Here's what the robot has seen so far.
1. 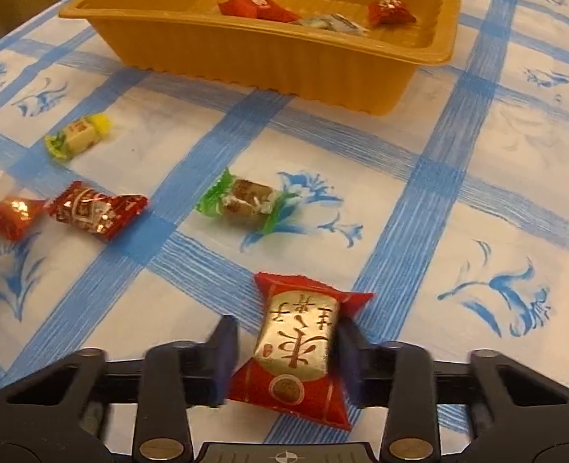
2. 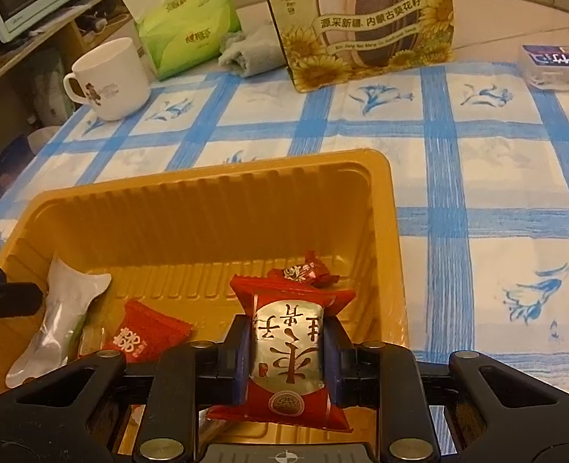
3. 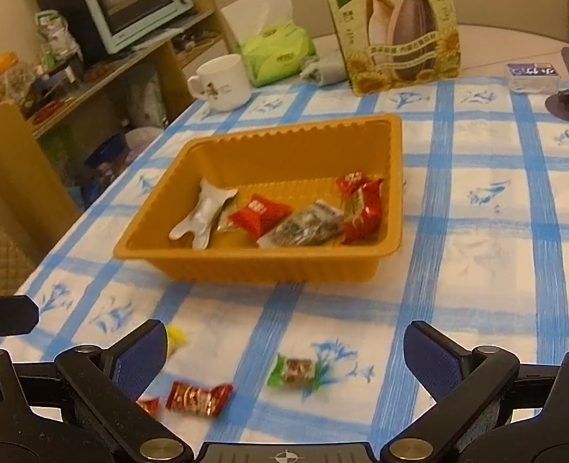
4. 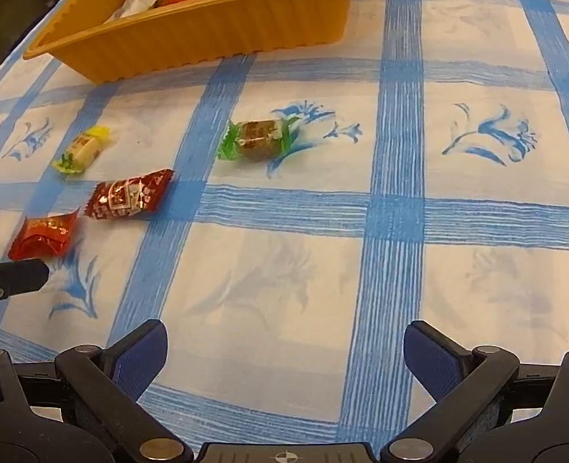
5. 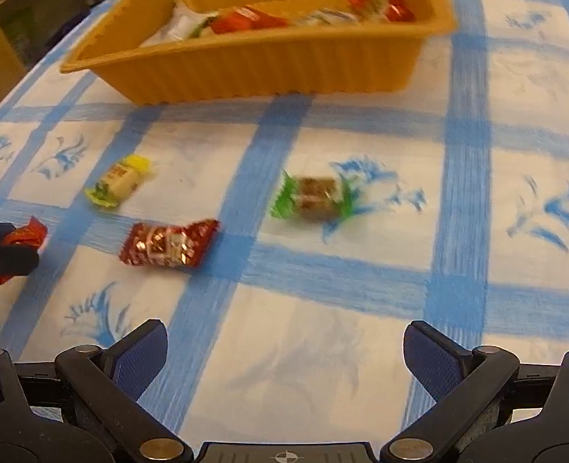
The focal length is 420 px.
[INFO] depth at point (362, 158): 0.245 meters
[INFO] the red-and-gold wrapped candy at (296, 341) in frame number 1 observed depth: 0.128 meters
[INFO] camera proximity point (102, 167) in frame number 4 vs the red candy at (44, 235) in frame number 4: The red candy at (44, 235) in frame number 4
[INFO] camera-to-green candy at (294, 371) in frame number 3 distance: 0.315 meters
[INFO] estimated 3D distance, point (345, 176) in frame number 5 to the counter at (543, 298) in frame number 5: 0.127 meters
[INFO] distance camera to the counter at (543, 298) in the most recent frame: 0.174 meters
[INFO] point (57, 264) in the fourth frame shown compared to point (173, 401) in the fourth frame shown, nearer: Point (173, 401) in the fourth frame shown
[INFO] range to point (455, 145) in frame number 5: 0.236 meters
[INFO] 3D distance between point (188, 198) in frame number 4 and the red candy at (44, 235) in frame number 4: 0.093 meters
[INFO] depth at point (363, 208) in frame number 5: 0.224 meters
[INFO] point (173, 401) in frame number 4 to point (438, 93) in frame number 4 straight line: 0.226 meters
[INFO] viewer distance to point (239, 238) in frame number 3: 0.468 meters
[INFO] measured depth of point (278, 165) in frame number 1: 0.237 meters
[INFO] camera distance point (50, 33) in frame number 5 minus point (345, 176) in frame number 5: 0.911 meters
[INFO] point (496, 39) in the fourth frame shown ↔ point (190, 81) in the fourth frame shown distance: 0.229 meters
